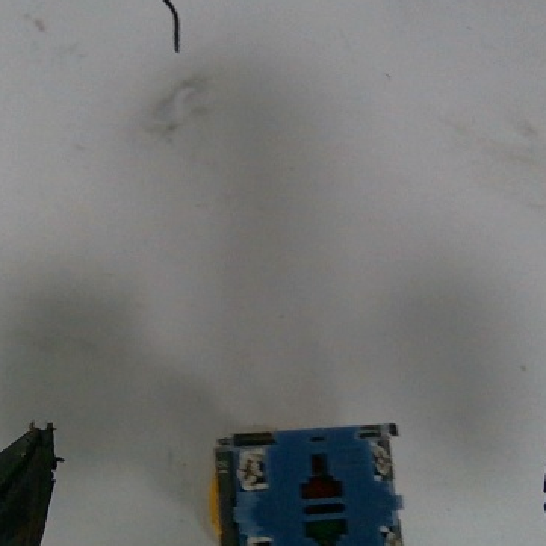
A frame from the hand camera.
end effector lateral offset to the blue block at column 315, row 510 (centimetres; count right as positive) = +0.5
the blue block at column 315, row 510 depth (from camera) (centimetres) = 11.0
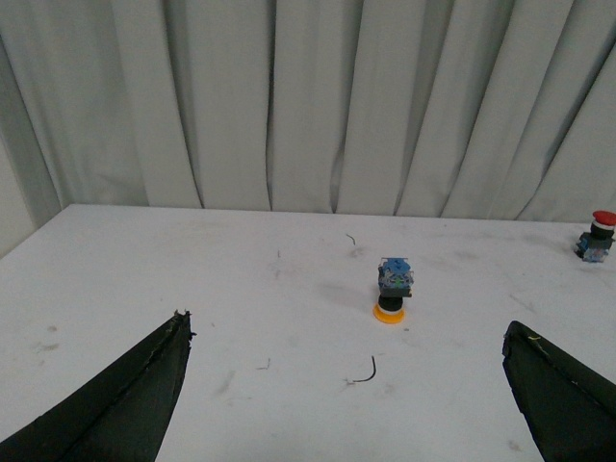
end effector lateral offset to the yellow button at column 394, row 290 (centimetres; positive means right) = +8.9
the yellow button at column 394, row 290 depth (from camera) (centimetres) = 43.9
